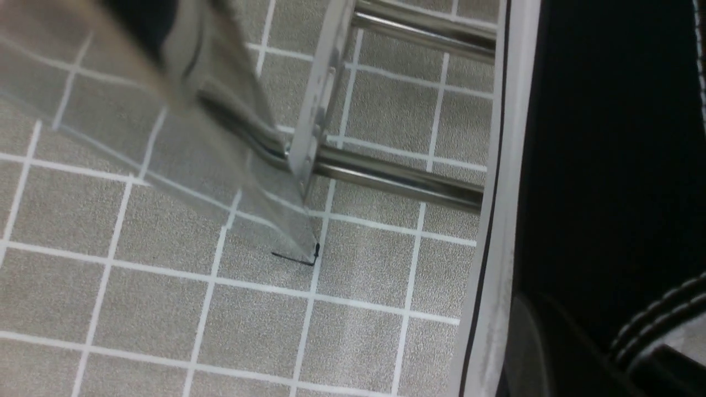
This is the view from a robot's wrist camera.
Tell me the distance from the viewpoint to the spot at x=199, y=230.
24.8 centimeters

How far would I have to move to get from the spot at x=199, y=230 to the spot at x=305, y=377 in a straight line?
8.9 centimeters

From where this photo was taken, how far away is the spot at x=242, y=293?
24.4 centimeters

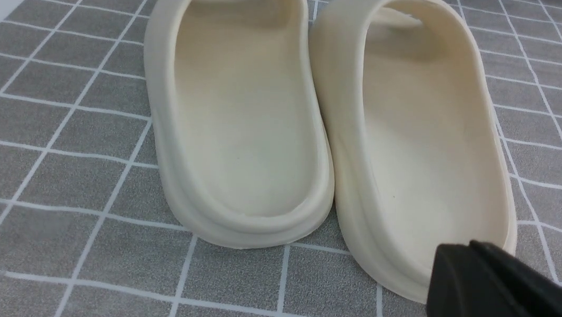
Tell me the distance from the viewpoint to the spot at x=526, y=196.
29.3 centimeters

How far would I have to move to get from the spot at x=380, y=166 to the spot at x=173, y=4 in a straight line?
14.9 centimeters

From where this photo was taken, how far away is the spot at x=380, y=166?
26.7 centimeters

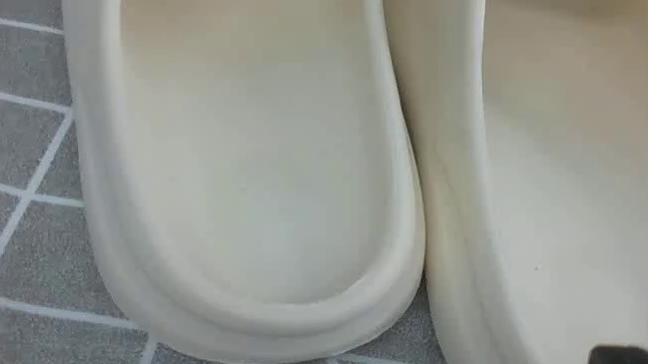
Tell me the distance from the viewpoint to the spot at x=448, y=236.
24.4 centimeters

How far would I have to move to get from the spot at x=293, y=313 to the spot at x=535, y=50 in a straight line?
15.0 centimeters

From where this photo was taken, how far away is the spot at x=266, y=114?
27.8 centimeters

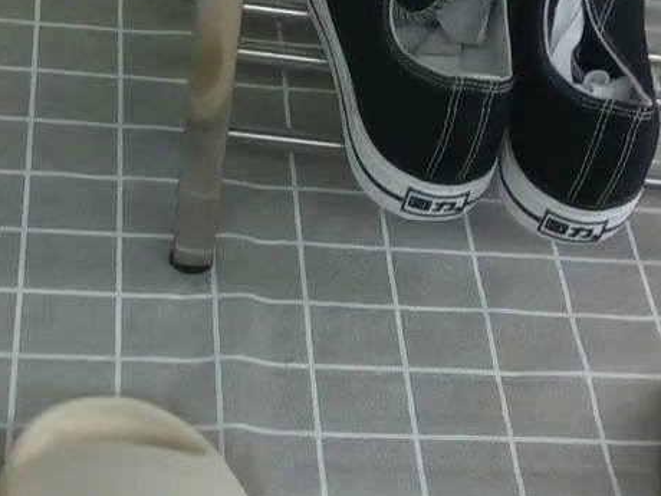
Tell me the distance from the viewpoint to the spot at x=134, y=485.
48.4 centimeters

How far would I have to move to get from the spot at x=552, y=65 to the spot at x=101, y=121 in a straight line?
25.4 centimeters

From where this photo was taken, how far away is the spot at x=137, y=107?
72.8 centimeters

